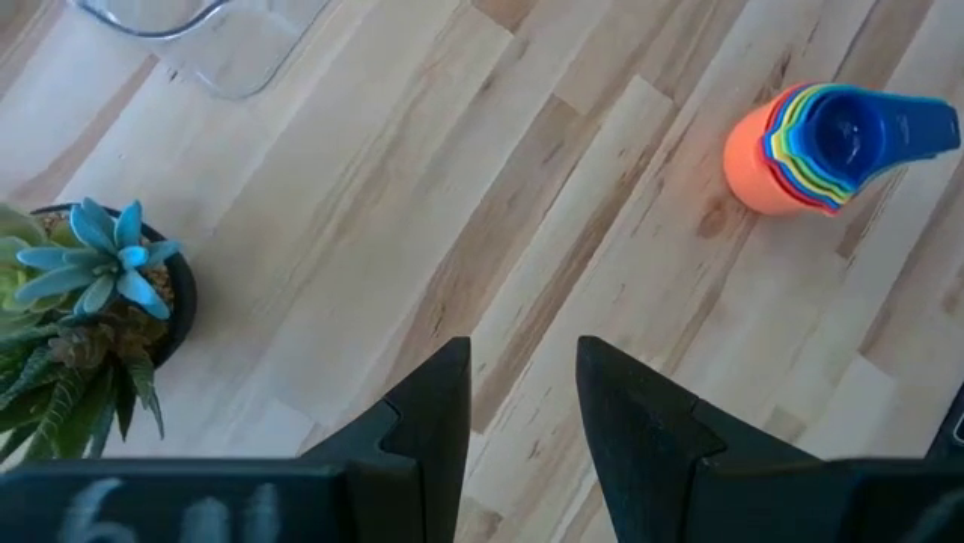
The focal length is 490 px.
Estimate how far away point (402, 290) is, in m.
0.331
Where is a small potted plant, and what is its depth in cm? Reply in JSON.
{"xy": [83, 302], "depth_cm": 21.2}
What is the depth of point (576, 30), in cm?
35.4
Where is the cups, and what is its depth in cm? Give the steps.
Pixel: (815, 144)
Edges: (840, 84), (843, 206)
Size in pixels = √((843 - 840)² + (206 - 84)²) = 122 px
Actual size ≈ 7.6 cm
Distance from the camera = focal length × actual size / size in pixels = 490 × 7.6 / 122 = 30.5 cm
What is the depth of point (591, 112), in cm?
35.4
